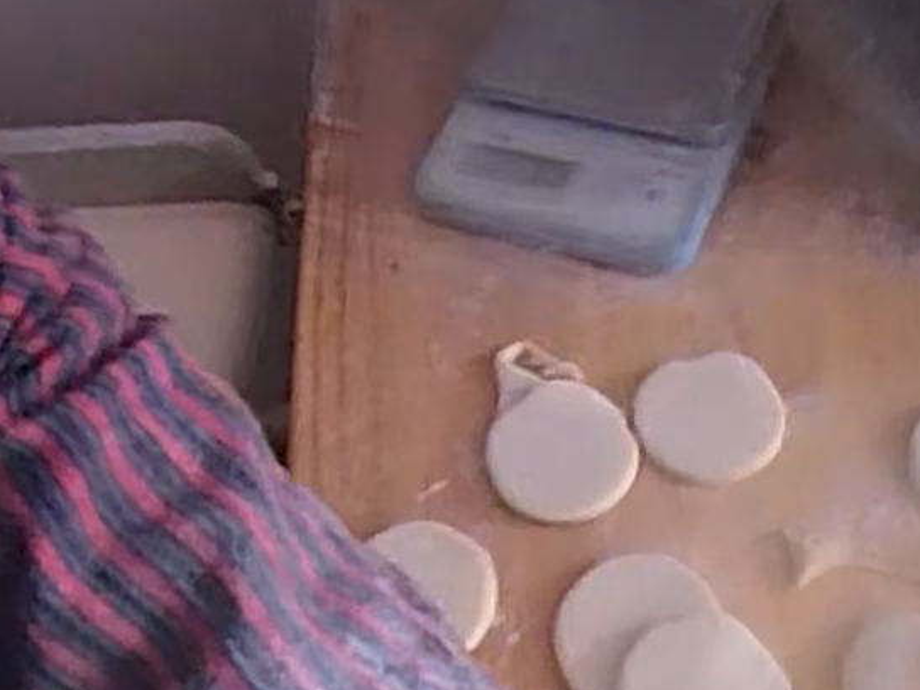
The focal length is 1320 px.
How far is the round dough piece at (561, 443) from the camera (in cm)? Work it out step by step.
Edge pixels: (485, 453), (639, 453)
Physical span ≈ 7.1 cm
Apparent span = 639 - 485 = 154 px
Depth = focal length × physical span / apparent span = 1320 × 7.1 / 154 = 60.9 cm
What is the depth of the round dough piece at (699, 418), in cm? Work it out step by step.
Edge pixels: (632, 418), (786, 418)
Physical span ≈ 7.3 cm
Apparent span = 786 - 632 = 154 px
Depth = focal length × physical span / apparent span = 1320 × 7.3 / 154 = 62.6 cm
